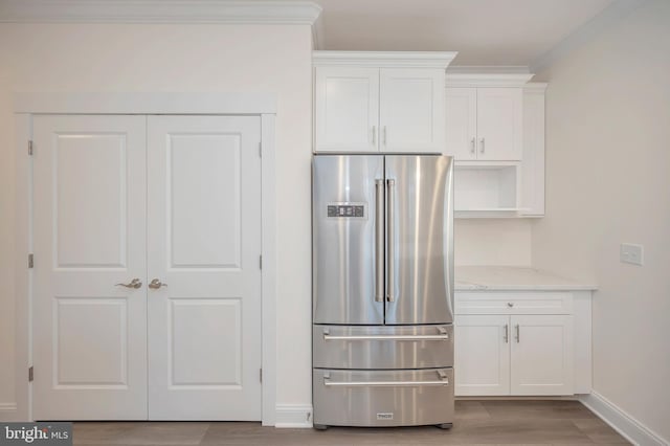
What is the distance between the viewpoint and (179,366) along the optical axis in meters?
2.42

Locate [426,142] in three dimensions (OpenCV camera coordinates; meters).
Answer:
(0.63, -0.55, 2.51)

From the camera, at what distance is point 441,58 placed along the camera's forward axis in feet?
8.11

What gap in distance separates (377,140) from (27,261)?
2.44 m

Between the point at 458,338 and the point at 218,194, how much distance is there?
1969 mm

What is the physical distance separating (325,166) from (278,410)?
1.63 m

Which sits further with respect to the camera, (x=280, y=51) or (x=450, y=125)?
(x=450, y=125)

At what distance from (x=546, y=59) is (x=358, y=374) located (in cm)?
299

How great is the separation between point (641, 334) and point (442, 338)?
1182 millimetres

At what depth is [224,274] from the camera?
242 cm

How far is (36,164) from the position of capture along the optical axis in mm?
2398

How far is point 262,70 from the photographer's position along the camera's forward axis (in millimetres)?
2402

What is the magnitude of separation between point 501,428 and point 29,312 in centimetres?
319

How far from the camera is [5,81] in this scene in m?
2.37

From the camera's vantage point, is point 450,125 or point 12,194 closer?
point 12,194

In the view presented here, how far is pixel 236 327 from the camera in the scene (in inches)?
95.4

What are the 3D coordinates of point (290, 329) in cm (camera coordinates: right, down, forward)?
(-29, 70, 243)

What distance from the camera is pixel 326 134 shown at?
250 centimetres

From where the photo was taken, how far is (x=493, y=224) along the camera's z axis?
3428 millimetres

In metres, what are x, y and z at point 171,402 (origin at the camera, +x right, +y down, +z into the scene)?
(-1.08, 1.19, 2.42)
